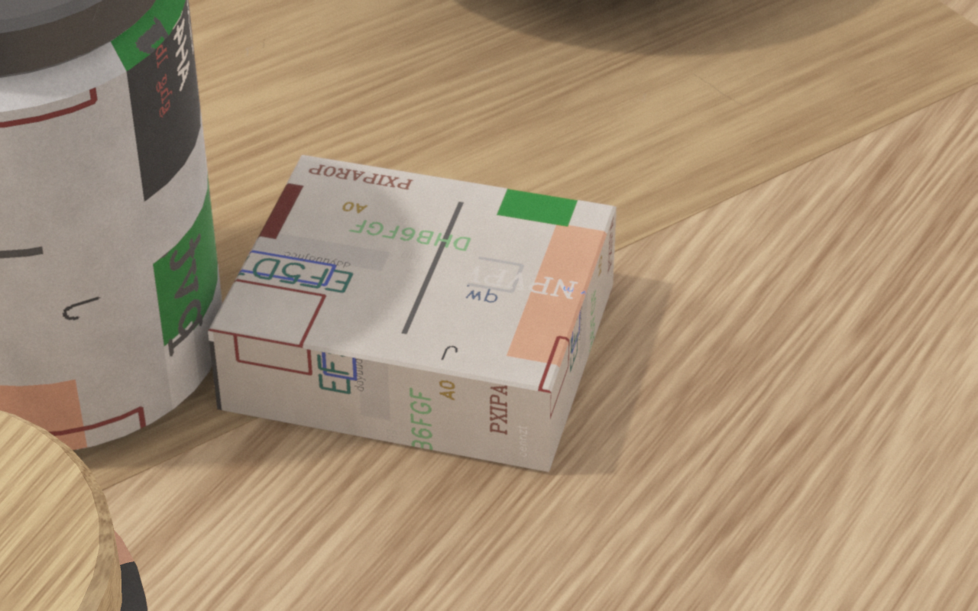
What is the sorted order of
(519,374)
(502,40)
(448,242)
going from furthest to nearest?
(502,40) > (448,242) > (519,374)

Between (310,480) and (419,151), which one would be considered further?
(419,151)

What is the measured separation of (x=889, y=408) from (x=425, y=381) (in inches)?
4.86

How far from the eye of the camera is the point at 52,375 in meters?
0.54

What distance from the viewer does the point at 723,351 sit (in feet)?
1.96

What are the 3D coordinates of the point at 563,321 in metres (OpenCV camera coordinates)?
(0.019, 0.004, 0.562)

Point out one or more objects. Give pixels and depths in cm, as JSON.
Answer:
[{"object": "box", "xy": [416, 311], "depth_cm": 56.5}]

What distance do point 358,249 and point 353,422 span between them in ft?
0.15

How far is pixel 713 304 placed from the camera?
61.2cm

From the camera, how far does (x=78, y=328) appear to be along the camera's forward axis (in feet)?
1.76

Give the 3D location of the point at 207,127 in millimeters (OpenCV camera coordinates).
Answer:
(-85, -53, 671)

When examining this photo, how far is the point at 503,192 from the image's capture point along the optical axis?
0.60 meters

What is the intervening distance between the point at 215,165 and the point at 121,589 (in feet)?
1.02

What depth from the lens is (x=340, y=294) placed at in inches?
22.45

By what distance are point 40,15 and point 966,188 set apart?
28.9 cm

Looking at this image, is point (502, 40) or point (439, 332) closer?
point (439, 332)

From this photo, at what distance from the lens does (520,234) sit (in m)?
0.59

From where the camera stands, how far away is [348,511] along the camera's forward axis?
0.55 m
